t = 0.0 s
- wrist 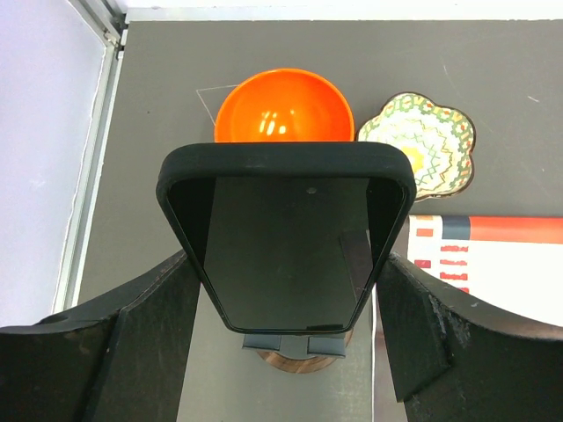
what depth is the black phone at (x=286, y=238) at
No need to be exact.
Approx. 113 millimeters.
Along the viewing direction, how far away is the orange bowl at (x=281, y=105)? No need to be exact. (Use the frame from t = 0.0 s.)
Approx. 302 millimeters.
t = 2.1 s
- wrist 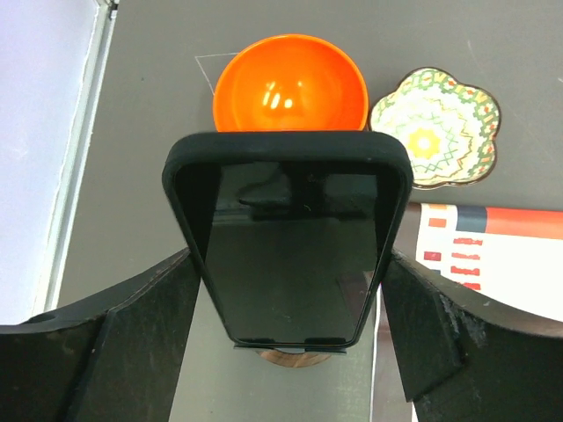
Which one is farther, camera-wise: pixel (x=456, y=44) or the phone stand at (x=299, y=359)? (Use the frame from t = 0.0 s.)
Pixel (x=456, y=44).
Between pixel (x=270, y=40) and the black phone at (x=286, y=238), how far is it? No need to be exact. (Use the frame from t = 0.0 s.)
Approx. 322 millimeters.
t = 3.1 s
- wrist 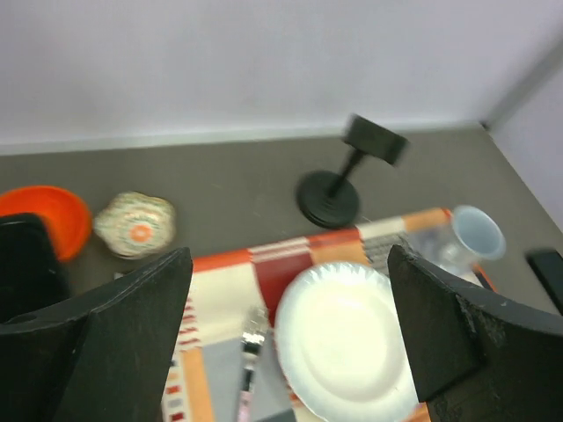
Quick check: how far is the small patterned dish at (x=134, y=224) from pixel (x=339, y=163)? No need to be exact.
Approx. 378 millimeters.
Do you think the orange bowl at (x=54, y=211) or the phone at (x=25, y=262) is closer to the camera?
The phone.
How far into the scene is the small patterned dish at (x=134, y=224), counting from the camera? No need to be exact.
Approx. 450 millimeters.
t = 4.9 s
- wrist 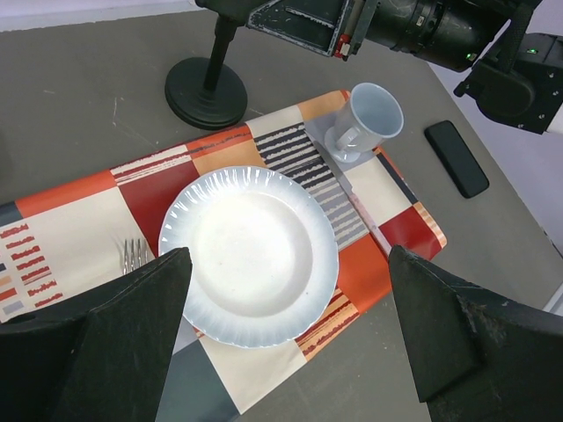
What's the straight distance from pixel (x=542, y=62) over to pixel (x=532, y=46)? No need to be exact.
Approx. 30 millimeters.
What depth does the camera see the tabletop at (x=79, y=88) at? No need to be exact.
Approx. 415 millimeters.
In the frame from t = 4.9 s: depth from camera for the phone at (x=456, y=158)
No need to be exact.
Approx. 628 millimeters.
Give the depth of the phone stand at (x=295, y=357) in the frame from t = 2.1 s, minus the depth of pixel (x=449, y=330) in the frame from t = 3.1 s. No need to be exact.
174 millimeters.
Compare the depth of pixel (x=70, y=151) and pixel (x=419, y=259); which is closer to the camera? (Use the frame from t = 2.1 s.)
Pixel (x=419, y=259).
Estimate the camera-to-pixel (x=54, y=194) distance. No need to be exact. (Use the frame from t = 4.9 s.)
Approx. 356 millimeters.
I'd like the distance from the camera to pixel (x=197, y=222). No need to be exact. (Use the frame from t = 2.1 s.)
Approx. 106 millimeters.
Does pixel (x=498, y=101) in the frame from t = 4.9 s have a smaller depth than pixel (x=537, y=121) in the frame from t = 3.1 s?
Yes.
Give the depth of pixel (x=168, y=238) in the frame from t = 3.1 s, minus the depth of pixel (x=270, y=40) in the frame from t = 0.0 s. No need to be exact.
93 millimeters.
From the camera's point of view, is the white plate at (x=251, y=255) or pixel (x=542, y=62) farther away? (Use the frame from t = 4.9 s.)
The white plate at (x=251, y=255).
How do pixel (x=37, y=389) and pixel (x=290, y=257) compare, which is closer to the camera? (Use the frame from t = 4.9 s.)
Pixel (x=37, y=389).
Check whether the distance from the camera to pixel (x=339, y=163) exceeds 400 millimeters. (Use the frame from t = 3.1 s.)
Yes.
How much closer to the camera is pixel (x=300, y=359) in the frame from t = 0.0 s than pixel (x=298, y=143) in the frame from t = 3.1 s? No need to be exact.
373 millimeters.
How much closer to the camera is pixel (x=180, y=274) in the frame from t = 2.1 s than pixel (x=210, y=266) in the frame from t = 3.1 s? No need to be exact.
347 millimeters.
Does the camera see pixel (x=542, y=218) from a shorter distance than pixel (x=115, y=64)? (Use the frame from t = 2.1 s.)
Yes.
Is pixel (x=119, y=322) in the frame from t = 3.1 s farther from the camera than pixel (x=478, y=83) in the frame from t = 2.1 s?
No.
